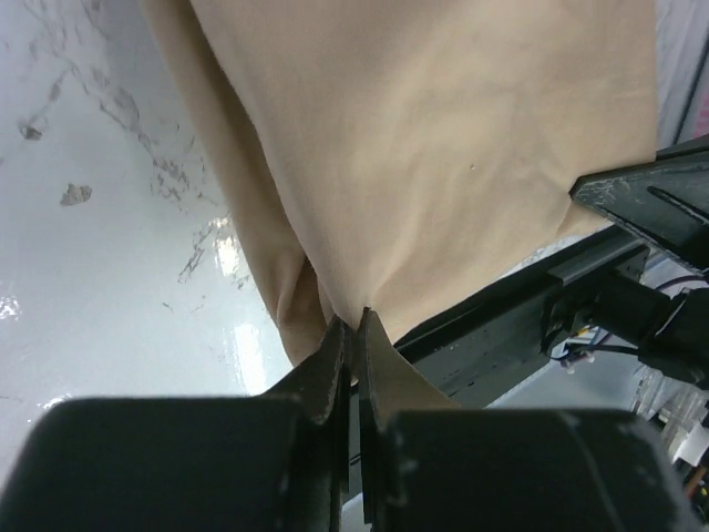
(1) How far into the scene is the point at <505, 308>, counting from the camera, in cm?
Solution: 38.9 cm
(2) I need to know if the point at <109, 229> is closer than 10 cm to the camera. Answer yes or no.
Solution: No
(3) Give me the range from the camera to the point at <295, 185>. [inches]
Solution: 6.1 in
